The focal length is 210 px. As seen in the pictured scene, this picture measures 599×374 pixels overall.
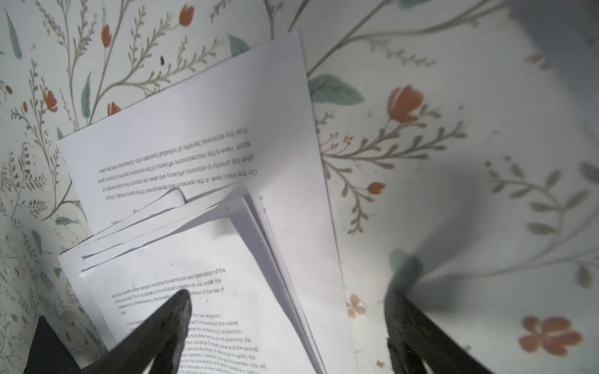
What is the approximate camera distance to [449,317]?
0.09 meters

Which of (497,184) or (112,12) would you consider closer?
(497,184)

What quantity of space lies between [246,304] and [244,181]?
73 millimetres

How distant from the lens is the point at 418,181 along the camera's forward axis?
0.08 metres

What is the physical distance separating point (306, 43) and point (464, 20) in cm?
5.1

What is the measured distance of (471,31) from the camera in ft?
0.21

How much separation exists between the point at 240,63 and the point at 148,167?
0.09 meters

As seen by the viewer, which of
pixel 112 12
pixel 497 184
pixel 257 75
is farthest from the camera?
pixel 112 12

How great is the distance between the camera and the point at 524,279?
0.244ft

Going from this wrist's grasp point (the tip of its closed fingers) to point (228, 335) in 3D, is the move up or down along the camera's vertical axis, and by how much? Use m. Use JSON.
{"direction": "down", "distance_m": 0.047}

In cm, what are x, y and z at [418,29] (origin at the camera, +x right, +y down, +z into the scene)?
(4.3, -4.7, 6.9)

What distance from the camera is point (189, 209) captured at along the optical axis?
0.13m

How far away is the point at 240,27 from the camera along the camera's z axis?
91mm

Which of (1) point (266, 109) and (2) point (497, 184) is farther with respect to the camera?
(1) point (266, 109)

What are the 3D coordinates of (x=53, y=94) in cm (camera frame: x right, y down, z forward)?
(-17.4, -6.1, 15.5)

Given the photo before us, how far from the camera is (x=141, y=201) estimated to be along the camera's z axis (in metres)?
0.15

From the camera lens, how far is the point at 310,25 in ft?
0.27

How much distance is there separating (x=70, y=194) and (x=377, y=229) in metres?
0.24

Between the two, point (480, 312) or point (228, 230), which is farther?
point (228, 230)

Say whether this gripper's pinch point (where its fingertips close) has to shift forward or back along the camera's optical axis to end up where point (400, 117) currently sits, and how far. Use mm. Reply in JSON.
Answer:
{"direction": "back", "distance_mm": 18}

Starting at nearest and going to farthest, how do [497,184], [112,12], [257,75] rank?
[497,184] < [257,75] < [112,12]

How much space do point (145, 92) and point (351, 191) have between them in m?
0.12

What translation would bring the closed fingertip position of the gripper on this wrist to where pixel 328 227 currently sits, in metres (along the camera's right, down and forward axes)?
(0.019, -0.030, 0.004)

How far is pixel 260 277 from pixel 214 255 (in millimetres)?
32

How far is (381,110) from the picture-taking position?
7.8 centimetres

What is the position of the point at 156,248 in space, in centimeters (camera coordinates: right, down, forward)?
(-9.4, 4.4, 14.9)

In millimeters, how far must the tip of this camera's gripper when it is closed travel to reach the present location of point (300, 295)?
21
